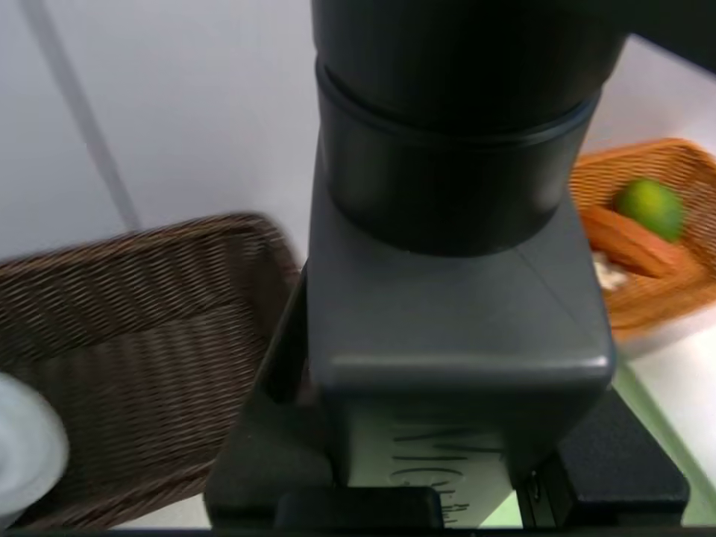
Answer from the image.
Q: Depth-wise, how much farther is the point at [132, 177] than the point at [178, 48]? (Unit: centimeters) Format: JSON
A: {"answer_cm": 6.0}
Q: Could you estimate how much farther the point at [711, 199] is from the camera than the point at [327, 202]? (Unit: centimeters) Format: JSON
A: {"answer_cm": 47.2}
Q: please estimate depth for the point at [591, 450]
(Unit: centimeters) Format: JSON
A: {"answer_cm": 7.4}
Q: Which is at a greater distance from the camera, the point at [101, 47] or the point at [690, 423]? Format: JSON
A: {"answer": "point at [690, 423]"}
